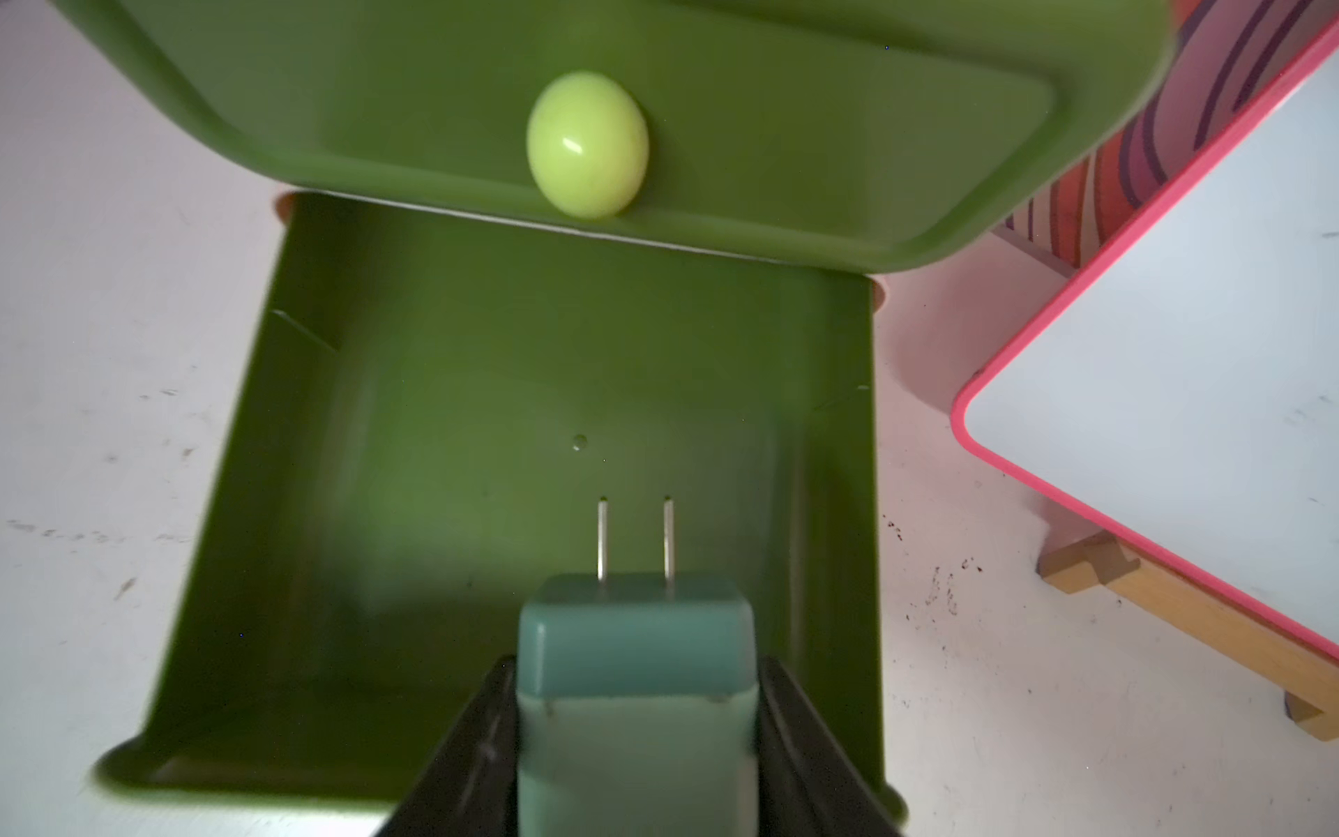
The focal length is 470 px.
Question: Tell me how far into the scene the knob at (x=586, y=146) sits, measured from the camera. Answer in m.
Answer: About 0.088 meters.

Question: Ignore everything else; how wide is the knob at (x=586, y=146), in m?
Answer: About 0.024 meters.

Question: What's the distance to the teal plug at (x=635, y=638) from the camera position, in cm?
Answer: About 7.3 centimeters.

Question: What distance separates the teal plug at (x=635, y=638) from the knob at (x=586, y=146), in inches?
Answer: About 3.2 inches.

